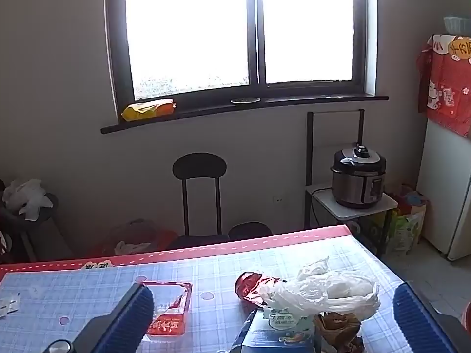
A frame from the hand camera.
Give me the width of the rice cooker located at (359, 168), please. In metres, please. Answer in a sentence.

It's about 0.26 m across.

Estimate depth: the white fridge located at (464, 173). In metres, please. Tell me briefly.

1.47 m, roughly.

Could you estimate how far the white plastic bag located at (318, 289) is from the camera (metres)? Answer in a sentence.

The depth is 0.43 m.

